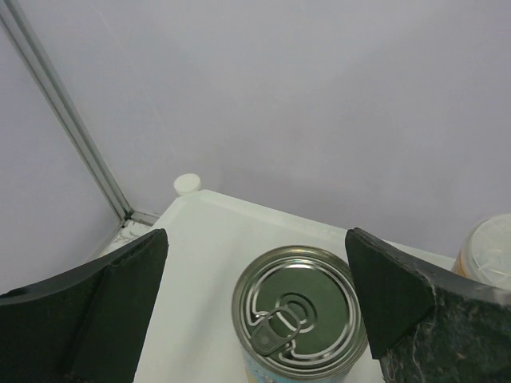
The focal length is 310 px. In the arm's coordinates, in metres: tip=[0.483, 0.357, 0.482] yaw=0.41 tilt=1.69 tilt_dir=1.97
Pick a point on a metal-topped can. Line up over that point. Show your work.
Metal-topped can: at (297, 315)
Where the gripper would land: (266, 303)
Gap right in the image ~ 0.019 m
Gap up in the image ~ -0.007 m
Image right, in the arm's axes = (cos(yaw), sin(yaw)) = (cos(0.41), sin(0.41)) = (0.917, 0.399)
Image up, in the arm's axes = (-sin(yaw), cos(yaw)) = (-0.399, 0.917)
Move = gap right * image right + gap up * image up = 0.019 * (0.917, 0.399) + (-0.007) * (-0.399, 0.917) = (0.020, 0.001) m
New position = tip + move = (0.483, 0.357) + (0.020, 0.001) = (0.503, 0.358) m
Length of the move = sqrt(0.020**2 + 0.001**2) = 0.02002 m
Lined up already (within 0.02 m)? 0.02002 >= 0.02, so no
